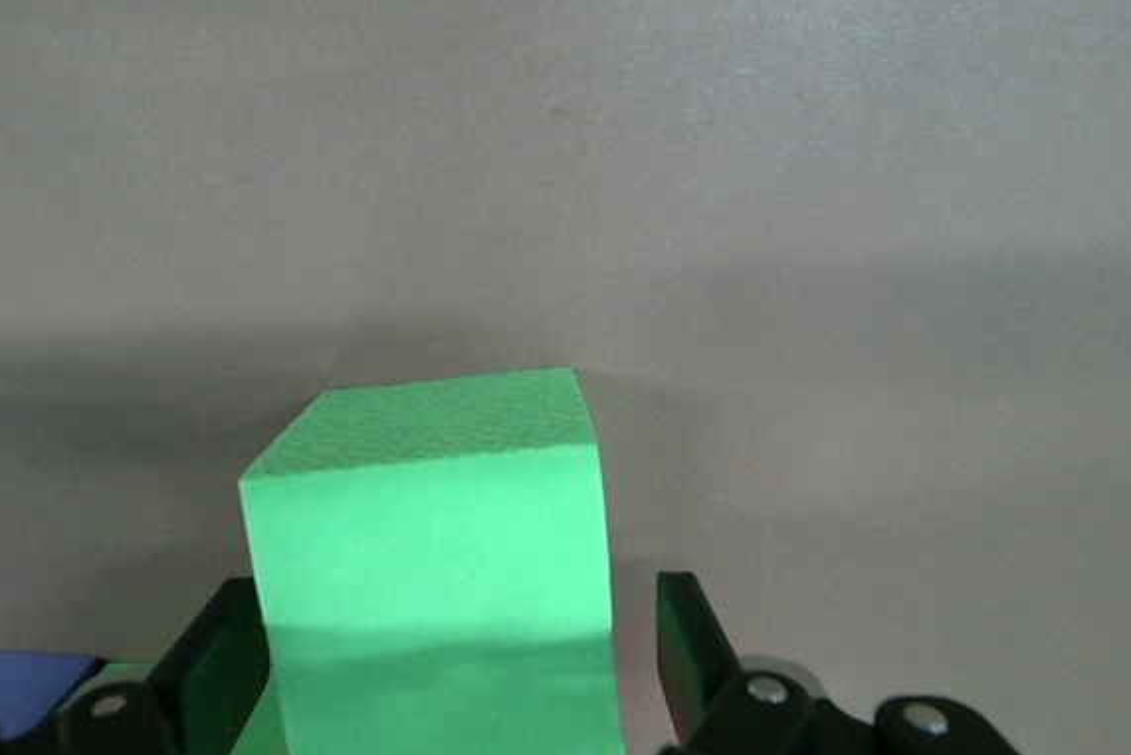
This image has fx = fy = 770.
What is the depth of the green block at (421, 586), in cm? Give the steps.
Actual size ~ 5.9 cm
Edge pixels: (261, 603), (608, 568)
Apparent size = sqrt((608 - 261)**2 + (603 - 568)**2) = 349 px
Distance = focal length * actual size / apparent size = 770 * 5.9 / 349 = 13.0 cm
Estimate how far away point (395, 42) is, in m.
0.174
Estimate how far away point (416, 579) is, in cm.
13.0
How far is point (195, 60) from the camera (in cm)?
17.5
